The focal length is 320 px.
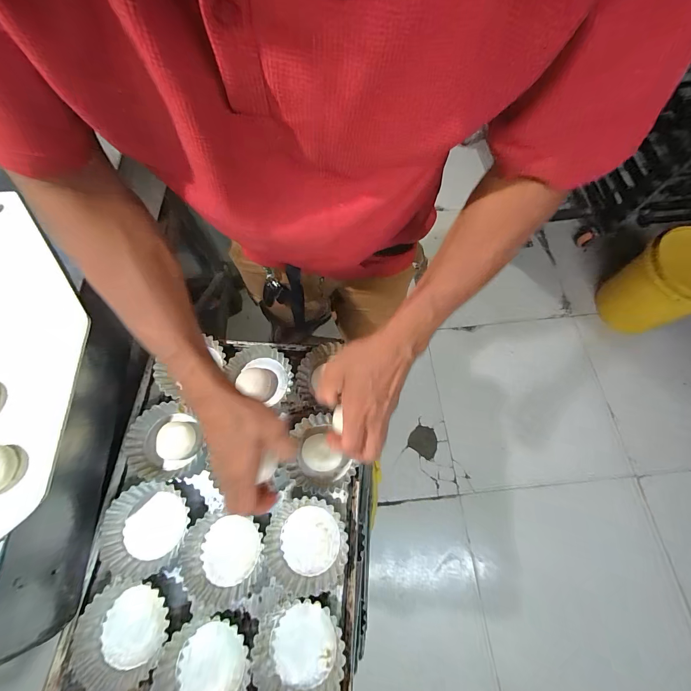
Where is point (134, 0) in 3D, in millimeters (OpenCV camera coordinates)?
(-96, -156, 143)

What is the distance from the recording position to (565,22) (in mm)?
153

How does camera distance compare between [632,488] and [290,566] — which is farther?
[632,488]

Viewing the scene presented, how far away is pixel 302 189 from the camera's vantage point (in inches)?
10.31

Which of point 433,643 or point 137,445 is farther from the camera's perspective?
point 433,643

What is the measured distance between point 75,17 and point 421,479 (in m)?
1.168

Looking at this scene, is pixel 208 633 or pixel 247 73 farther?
pixel 208 633

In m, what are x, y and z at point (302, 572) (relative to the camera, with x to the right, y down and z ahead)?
(-0.052, 0.279, 0.389)

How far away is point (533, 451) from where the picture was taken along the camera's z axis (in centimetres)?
110.3

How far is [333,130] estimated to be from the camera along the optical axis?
0.681 ft

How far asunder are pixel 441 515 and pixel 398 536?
0.509 feet

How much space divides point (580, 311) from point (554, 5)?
1.434 metres

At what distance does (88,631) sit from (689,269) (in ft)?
5.564

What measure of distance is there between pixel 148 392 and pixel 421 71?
49.3 cm

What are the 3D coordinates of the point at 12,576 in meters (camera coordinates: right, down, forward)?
(-0.333, 0.231, 0.317)

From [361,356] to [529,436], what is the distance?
1074mm

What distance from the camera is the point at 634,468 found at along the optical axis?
3.559 feet

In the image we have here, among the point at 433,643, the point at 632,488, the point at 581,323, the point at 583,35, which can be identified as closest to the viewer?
the point at 583,35

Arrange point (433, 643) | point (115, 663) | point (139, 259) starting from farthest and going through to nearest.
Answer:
point (433, 643), point (115, 663), point (139, 259)

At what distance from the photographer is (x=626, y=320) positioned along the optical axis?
121.1 cm

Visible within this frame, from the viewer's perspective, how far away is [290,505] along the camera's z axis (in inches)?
15.91

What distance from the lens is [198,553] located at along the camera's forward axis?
0.400 meters

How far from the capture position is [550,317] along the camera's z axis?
127.2cm
